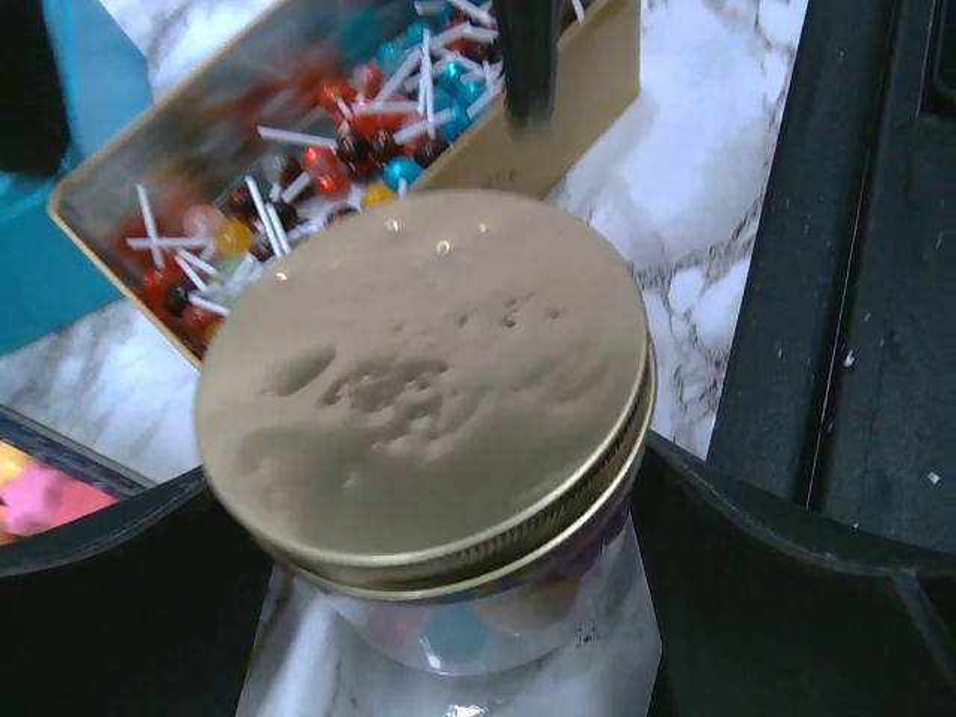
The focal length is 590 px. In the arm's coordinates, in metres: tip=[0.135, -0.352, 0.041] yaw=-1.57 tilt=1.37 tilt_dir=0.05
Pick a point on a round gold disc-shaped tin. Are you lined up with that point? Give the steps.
Round gold disc-shaped tin: at (426, 374)
Where the gripper would land if lowered vertically: (456, 439)
Error right in the picture ~ 0.011 m (measured in the arm's xy plane; from this camera angle, the point appears left of the landing spot)
Error up in the picture ~ -0.010 m (measured in the arm's xy plane; from this camera angle, the point appears above the landing spot)
Picture right, in the arm's axes = (cos(yaw), sin(yaw)) = (cos(-1.57), sin(-1.57)) = (0.001, -1.000)
Picture up, in the arm's axes = (-sin(yaw), cos(yaw)) = (1.000, 0.001)
Move = error right * picture right + error up * picture up = 0.011 * (0.001, -1.000) + (-0.010) * (1.000, 0.001) = (-0.010, -0.011) m
Target = tip + move = (0.135, -0.352) + (-0.010, -0.011) = (0.125, -0.363) m
Distance to move = sqrt((-0.010)**2 + (-0.011)**2) = 0.015 m
Lined up (within 0.02 m)? 0.015 < 0.02, so yes
